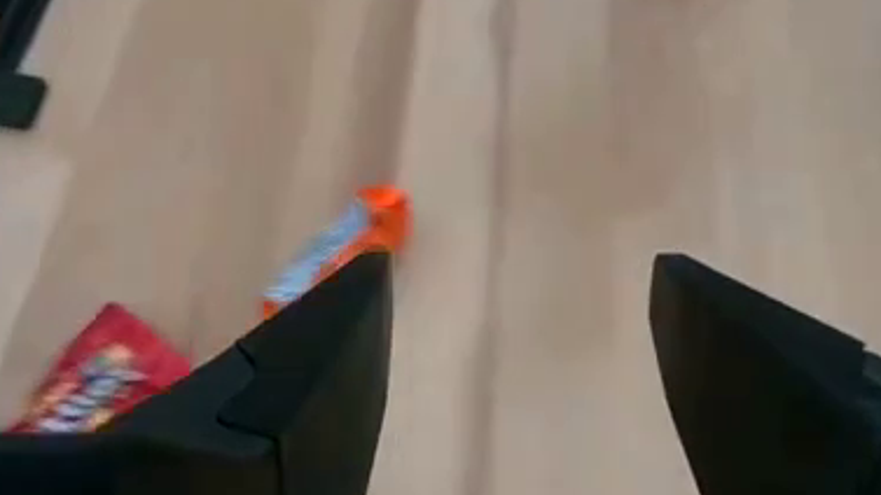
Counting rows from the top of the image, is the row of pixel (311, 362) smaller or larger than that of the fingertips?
larger

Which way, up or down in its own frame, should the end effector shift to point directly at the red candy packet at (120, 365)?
down

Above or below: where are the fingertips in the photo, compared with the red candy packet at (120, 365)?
above

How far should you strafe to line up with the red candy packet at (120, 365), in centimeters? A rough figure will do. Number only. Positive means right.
-13

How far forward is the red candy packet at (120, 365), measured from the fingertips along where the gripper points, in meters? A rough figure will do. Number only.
0.13

